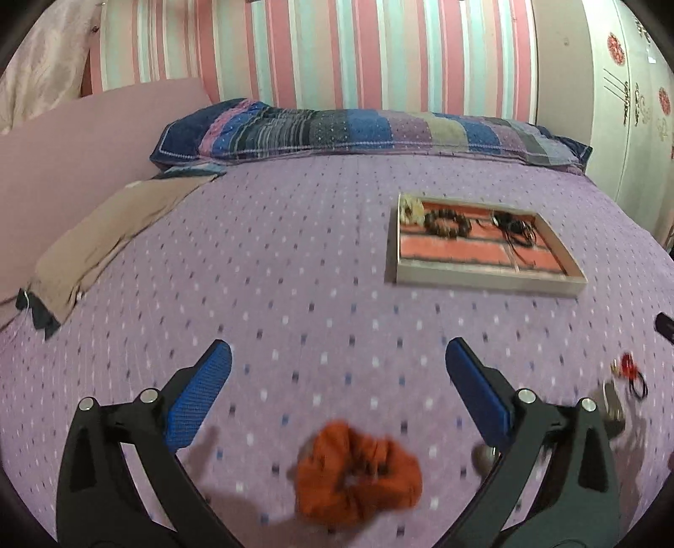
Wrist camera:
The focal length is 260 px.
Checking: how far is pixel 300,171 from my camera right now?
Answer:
80.4 centimeters
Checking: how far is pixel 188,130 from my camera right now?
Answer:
100.7 centimeters
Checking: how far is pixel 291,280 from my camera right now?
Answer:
37.4 centimeters
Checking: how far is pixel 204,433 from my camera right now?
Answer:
18.9 centimeters
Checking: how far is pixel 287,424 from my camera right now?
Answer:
20.5 centimeters
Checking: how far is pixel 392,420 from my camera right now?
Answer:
20.5 centimeters
